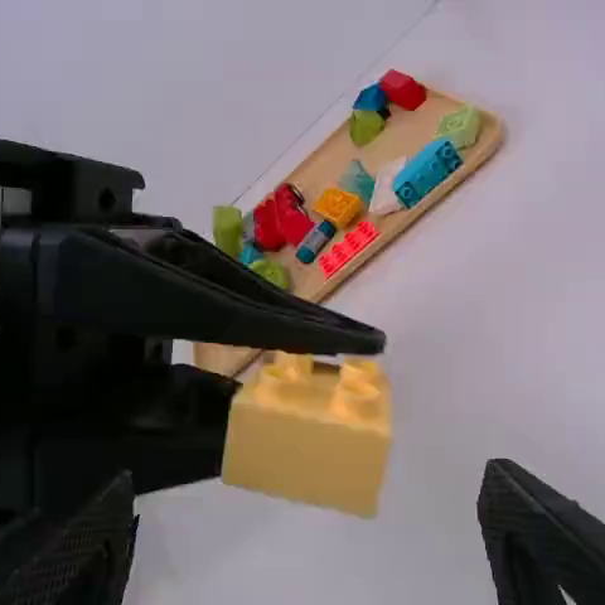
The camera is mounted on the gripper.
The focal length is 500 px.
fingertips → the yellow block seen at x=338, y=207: 423 millimetres
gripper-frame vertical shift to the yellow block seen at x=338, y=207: 52 millimetres down
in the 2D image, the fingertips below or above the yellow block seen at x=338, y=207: below
